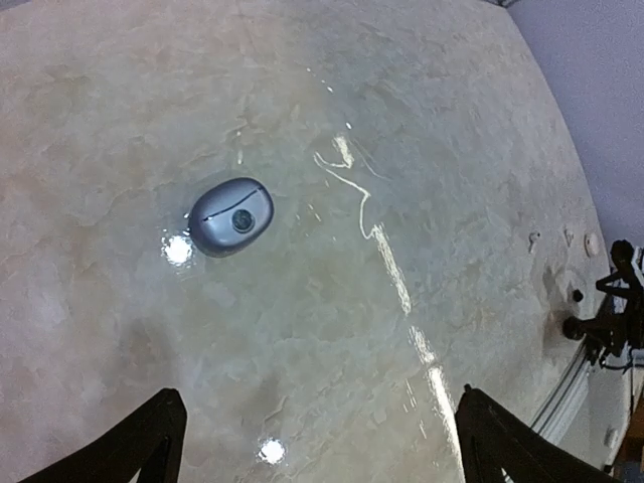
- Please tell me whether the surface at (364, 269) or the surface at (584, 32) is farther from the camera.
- the surface at (584, 32)
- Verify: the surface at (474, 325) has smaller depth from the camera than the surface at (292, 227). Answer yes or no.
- no
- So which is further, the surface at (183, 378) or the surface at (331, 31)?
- the surface at (331, 31)
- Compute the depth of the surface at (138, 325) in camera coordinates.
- 21.7 cm
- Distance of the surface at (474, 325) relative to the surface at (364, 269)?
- 16.6 cm
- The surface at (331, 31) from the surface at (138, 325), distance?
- 35.0 cm
